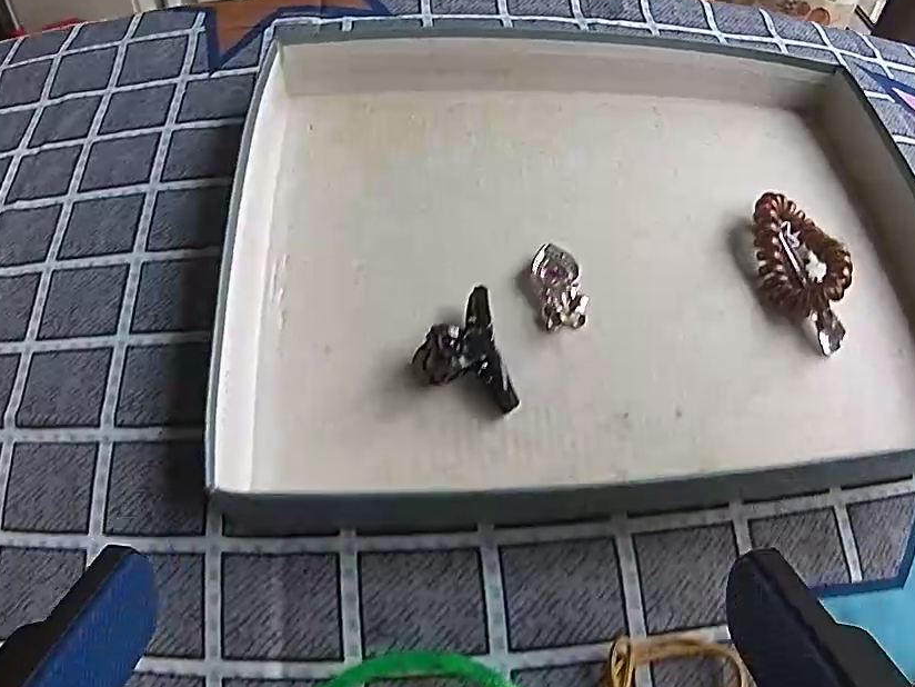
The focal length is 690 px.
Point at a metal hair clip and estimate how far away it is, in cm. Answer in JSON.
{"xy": [448, 354], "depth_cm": 21.8}
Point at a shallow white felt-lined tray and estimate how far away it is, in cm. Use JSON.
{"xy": [405, 173], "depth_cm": 28.0}
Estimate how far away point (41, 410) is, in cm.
22.2
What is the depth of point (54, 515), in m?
0.204
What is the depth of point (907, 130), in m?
0.324
